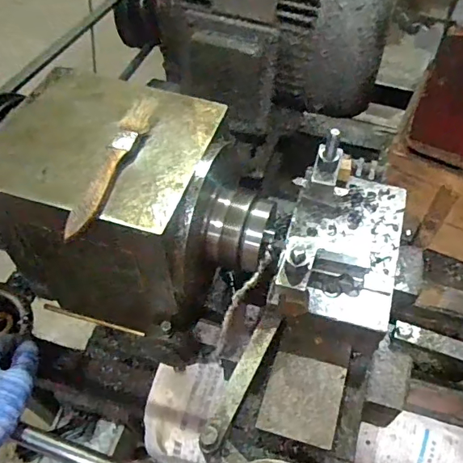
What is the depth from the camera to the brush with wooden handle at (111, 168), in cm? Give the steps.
Opposite edges: (149, 97), (69, 240)
Actual size parallel to the image plane ~ 12.9 cm
Size in pixels = sqrt((149 - 69)**2 + (240 - 97)**2) = 164 px
Focal length ~ 470 px
Depth = focal length * actual size / size in pixels = 470 * 12.9 / 164 = 37.0 cm
